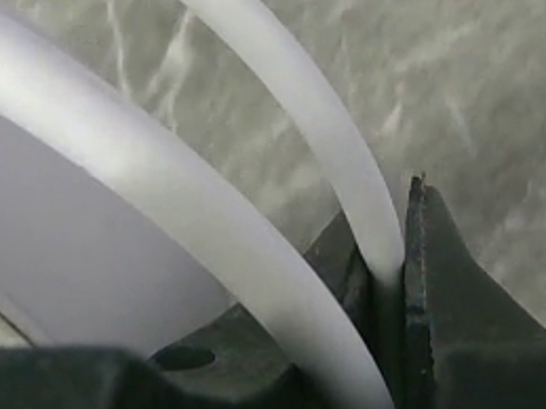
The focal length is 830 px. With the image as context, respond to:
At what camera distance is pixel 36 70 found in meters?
0.068

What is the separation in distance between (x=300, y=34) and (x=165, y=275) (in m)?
0.277

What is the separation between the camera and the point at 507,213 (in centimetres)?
32.6

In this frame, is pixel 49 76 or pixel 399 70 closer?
pixel 49 76

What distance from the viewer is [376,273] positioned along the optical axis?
0.113 m

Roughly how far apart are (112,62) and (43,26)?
42mm

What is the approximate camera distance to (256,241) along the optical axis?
0.078 metres

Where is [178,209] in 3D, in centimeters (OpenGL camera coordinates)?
(-0.8, 0.0, -7.3)

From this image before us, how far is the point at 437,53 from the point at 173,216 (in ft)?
0.962

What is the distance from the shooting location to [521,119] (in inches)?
13.07

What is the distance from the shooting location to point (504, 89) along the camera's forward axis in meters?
0.336

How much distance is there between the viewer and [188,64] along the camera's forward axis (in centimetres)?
37.9

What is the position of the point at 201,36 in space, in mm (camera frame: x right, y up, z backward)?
(-32, 76, -381)

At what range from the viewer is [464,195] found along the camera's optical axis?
1.091 feet

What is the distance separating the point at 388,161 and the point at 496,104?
0.051m

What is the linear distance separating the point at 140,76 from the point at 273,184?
82mm

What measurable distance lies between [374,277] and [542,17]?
0.866 feet

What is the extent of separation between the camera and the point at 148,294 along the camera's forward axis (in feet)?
0.343

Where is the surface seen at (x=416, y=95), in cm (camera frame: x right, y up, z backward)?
(6.0, 4.6, -34.7)
